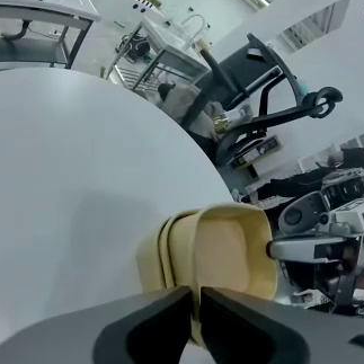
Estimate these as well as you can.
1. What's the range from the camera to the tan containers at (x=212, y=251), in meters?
0.167 meters
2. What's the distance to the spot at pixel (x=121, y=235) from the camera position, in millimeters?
170 millimeters
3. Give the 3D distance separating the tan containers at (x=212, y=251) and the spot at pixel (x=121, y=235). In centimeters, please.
9.9 centimeters
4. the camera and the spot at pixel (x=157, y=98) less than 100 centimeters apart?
No
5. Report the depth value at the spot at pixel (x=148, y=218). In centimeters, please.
20.3 centimeters
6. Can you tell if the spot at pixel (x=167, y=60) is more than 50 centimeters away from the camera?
Yes
